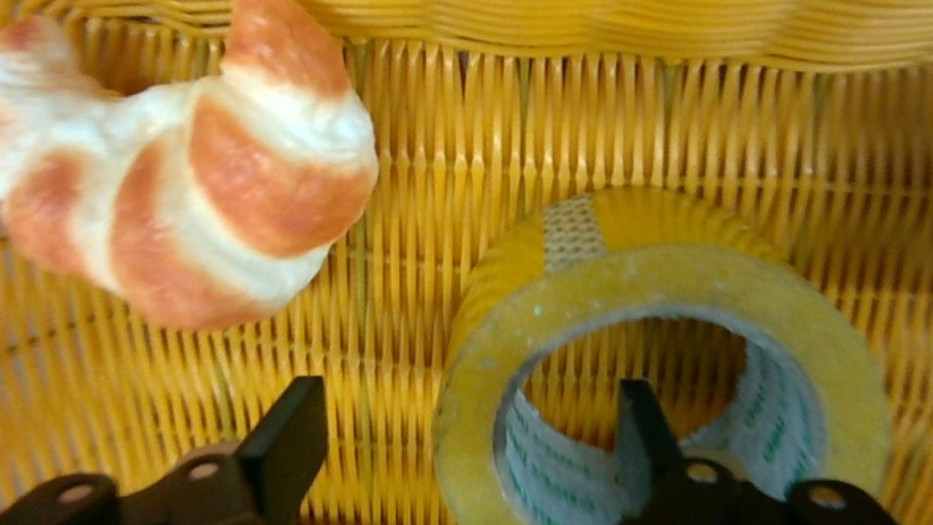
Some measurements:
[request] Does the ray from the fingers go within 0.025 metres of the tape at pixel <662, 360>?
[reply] No.
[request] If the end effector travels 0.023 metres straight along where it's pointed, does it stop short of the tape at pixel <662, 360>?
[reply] Yes.
